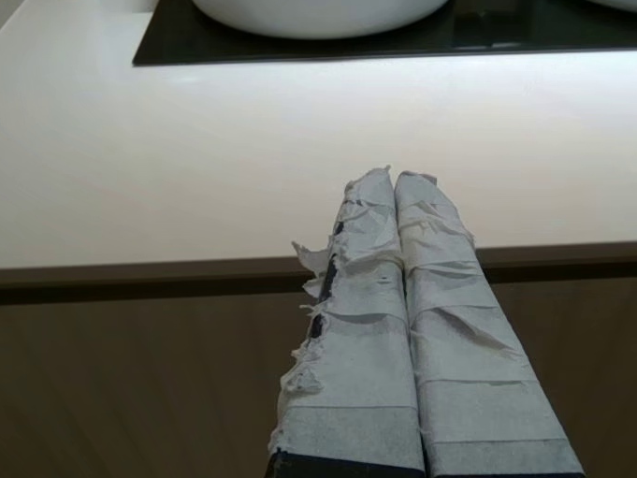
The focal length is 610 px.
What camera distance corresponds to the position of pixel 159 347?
0.475 m

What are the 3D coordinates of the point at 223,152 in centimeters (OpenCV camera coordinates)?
(-7.8, -7.0, 50.5)

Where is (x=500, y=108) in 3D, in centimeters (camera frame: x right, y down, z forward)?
(16.3, -11.6, 53.8)

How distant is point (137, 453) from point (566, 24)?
622 mm

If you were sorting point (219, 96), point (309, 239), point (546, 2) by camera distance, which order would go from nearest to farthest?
point (309, 239) → point (219, 96) → point (546, 2)

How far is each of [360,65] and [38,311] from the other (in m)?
0.364

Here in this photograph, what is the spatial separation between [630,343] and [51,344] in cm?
45.7

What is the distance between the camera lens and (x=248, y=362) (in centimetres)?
48.8

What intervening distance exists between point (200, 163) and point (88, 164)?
9.2cm

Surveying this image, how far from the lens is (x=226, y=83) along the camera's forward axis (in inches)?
23.09

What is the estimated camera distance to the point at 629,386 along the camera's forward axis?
1.762 feet

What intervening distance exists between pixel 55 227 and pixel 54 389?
150 mm

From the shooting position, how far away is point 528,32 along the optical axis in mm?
640

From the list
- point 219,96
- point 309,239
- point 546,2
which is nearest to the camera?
point 309,239

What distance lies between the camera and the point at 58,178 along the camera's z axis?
489 mm

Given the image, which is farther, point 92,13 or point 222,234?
point 92,13

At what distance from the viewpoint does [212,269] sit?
420mm

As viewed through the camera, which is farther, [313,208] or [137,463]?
[137,463]

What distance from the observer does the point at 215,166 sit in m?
0.490

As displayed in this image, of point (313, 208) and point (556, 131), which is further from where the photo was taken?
point (556, 131)

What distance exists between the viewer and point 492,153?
48.9cm

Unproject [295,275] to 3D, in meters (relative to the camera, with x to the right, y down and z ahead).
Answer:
(-0.016, 0.026, 0.433)

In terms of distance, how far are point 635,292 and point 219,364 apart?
32.3 cm
